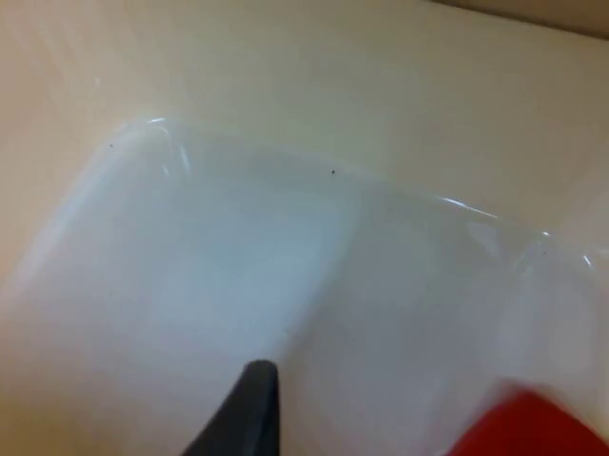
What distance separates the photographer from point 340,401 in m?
0.285

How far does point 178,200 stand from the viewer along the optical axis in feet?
1.108

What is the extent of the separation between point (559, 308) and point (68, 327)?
0.256m

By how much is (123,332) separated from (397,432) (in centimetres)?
14.7

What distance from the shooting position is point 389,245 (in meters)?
0.326

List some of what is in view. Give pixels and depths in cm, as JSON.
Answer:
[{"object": "red block", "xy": [529, 427], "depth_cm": 27.4}]

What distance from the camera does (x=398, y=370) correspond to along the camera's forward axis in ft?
0.957

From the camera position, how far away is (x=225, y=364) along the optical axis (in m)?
0.295

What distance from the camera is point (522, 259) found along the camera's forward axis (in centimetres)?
32.0

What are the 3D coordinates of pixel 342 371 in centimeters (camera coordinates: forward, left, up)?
(29.2, -1.9, -6.4)

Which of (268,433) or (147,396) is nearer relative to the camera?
(268,433)

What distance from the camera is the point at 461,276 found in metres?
0.316

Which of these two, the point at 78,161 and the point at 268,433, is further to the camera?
the point at 78,161

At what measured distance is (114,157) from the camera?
0.347m

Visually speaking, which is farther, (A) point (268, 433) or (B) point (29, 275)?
(B) point (29, 275)

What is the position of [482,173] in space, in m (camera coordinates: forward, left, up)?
(0.300, -0.092, 0.037)

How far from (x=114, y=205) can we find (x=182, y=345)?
0.095 metres

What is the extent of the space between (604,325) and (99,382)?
258mm
